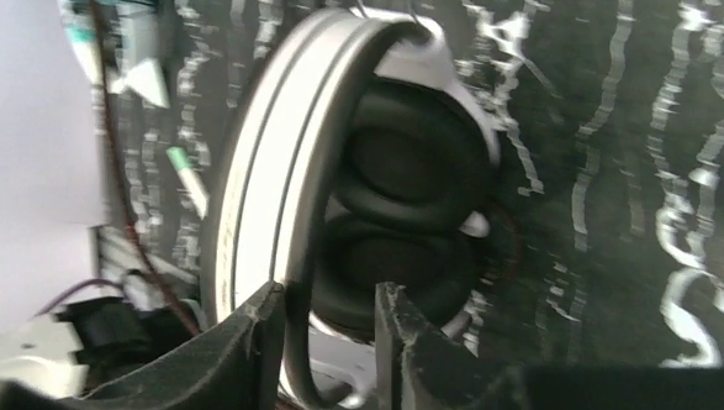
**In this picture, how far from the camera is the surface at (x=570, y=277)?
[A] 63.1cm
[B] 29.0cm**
B

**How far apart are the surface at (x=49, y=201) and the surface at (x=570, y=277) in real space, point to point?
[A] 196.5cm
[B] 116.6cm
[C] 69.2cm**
C

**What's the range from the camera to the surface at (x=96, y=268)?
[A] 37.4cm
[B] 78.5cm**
B

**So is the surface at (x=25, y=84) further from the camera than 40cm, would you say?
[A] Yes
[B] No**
A

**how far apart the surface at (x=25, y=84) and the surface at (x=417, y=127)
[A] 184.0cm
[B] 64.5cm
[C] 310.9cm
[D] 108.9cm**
B

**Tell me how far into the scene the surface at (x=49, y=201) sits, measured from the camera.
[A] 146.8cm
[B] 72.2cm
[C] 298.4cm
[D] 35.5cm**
B

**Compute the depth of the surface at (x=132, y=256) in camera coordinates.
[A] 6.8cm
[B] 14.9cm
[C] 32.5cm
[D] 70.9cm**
D

